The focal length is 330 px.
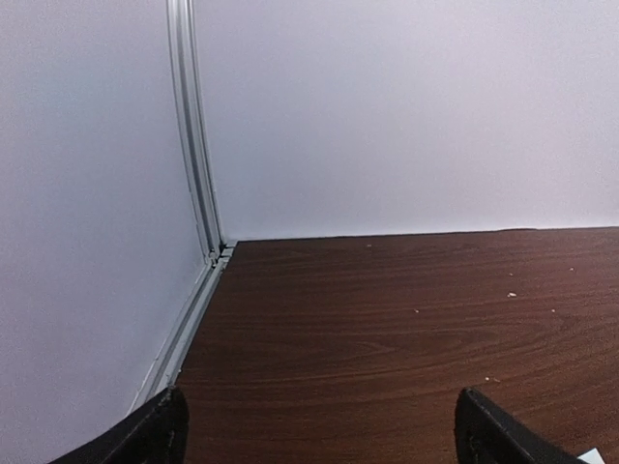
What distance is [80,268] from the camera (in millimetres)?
225

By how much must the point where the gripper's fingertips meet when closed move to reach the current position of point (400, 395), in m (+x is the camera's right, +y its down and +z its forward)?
(0.066, 0.072, 0.145)

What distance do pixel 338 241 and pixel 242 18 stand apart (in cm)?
36.9

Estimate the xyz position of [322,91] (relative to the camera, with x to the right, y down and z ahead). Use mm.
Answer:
(7, -219, 439)

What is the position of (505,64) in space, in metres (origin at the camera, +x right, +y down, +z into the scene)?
(0.297, -0.281, 0.404)

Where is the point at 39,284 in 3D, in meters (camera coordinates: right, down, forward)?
(-0.202, 0.031, 0.175)

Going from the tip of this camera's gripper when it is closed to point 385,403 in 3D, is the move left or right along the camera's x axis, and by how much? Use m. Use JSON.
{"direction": "right", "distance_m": 0.053}

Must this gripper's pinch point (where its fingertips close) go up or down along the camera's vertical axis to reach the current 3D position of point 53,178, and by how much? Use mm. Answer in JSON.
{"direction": "up", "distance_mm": 103}

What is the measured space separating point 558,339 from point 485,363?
0.099 meters

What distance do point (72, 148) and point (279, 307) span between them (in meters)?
0.264

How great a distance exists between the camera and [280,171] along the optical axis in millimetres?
492

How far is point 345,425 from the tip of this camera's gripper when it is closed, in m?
0.152

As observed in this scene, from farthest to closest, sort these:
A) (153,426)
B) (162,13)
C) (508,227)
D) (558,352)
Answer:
1. (508,227)
2. (162,13)
3. (558,352)
4. (153,426)

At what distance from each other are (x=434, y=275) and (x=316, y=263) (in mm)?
156

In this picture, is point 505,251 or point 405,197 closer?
point 505,251

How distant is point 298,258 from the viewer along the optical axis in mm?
449

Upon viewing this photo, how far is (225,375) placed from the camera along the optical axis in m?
0.266

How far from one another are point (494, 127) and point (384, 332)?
376mm

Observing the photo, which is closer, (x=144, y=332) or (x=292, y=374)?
(x=292, y=374)

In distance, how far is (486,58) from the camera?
40.3 centimetres

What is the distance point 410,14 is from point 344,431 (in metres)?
0.517

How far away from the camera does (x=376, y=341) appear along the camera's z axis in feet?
0.977

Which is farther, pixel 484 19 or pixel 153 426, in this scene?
pixel 484 19

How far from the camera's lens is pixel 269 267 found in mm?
433

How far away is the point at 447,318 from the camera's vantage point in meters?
0.319

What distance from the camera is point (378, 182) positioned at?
494 mm

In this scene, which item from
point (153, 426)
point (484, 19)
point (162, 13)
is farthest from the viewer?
point (484, 19)
